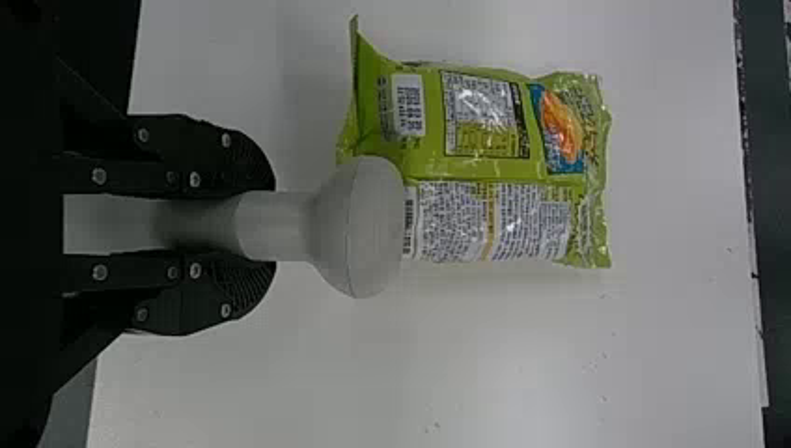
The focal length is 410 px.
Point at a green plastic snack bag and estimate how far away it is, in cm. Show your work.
Location: (489, 135)
Edges: (467, 260), (488, 70)
Span in pixels = √((488 − 467)² + (260 − 70)²) = 191 px
Physical span ≈ 13.4 cm
Distance = focal length × physical span / span in pixels = 410 × 13.4 / 191 = 28.8 cm
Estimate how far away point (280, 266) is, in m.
0.272
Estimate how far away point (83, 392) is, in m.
0.228
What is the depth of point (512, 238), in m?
0.282
